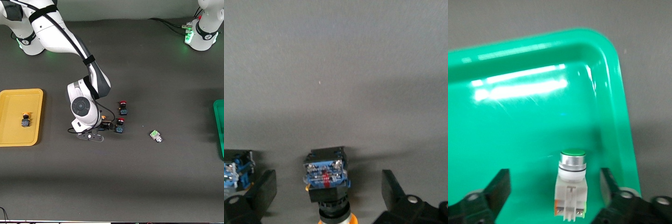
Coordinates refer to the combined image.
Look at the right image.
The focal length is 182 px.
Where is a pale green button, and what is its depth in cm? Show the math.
Location: (571, 184)
Edge pixels: (555, 185), (587, 186)
Size in the image = √((587 - 555)² + (186 - 185)²) = 32 px
Real size ≈ 3.1 cm
Distance from the camera = focal length × real size / size in the image = 182 × 3.1 / 32 = 17.6 cm
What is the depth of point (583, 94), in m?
0.201
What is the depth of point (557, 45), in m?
0.171
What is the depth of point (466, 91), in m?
0.202
